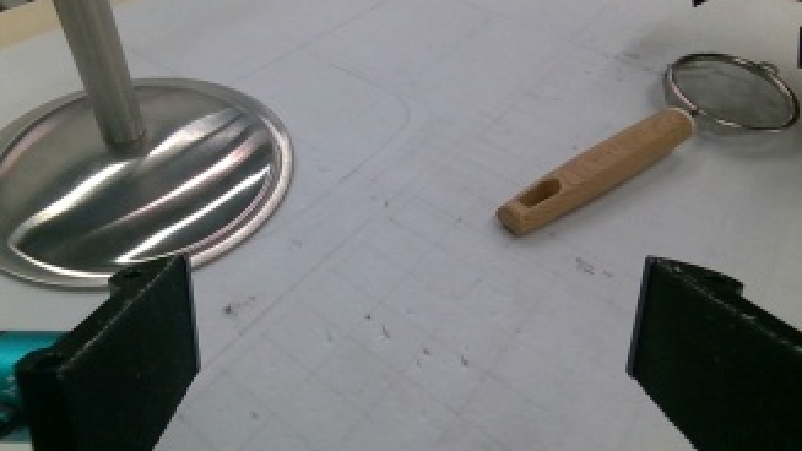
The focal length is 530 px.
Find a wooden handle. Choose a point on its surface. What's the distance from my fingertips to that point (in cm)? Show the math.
Where the fingertips would meet: pixel (409, 285), depth ≈ 11.2 cm
Wooden handle: pixel (636, 148), depth ≈ 25.0 cm
Forward = object depth - fingertip depth = 25.0 - 11.2 = 13.8 cm
Right of the fingertips ≈ 12.1 cm
Down from the fingertips ≈ -5.7 cm
Straight-line distance = sqrt(forward^2 + right^2 + down^2) = sqrt(13.8^2 + 12.1^2 + (-5.7)^2) = 19.2 cm
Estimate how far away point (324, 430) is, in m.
0.169
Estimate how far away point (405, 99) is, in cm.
30.0
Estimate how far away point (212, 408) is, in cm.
17.2
